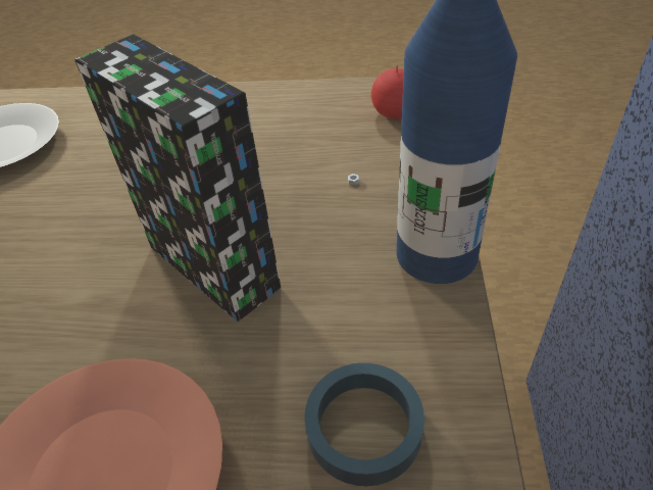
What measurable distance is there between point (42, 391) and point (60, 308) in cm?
11.2

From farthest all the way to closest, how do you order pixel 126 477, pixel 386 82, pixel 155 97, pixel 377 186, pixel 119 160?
pixel 386 82
pixel 377 186
pixel 119 160
pixel 126 477
pixel 155 97

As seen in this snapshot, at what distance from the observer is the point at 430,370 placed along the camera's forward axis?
0.519m

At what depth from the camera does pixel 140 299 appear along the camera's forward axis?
1.962ft

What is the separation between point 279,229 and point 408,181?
0.643 feet

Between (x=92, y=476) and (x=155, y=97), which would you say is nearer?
(x=155, y=97)

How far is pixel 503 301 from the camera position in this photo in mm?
1707

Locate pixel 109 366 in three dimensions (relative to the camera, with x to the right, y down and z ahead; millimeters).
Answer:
(-199, 112, 522)

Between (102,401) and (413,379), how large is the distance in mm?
280

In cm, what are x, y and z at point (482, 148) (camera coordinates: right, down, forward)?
(12.9, -8.0, 47.0)

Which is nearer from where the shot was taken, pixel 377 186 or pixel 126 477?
pixel 126 477

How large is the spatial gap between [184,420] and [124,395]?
6.5cm

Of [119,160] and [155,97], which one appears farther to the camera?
[119,160]

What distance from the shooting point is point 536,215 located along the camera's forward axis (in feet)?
6.406

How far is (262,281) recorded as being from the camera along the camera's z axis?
566 mm

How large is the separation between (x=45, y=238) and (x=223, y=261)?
0.293 m

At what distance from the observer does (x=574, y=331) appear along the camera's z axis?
1156mm

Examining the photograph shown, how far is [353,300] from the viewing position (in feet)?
1.903

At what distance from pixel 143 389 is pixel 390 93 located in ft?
1.577

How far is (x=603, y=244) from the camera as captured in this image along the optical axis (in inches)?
39.80

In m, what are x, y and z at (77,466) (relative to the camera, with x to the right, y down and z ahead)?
(-0.207, 0.183, 0.472)

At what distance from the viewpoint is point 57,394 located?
0.508 m

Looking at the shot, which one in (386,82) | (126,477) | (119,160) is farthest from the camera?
(386,82)
